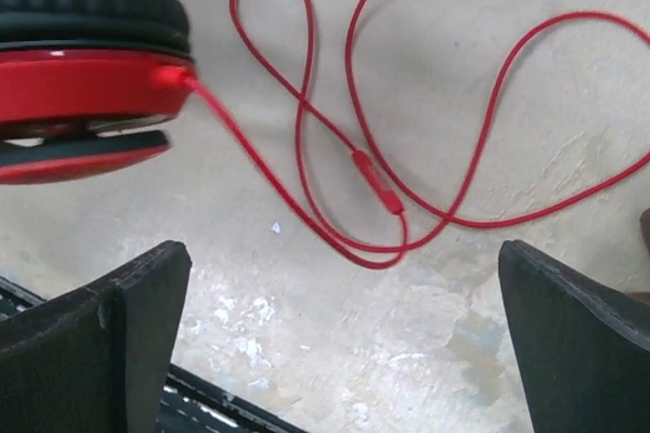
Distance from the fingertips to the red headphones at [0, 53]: 10 centimetres.
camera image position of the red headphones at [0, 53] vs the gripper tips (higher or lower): Higher.
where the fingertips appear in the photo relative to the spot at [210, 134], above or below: Below.
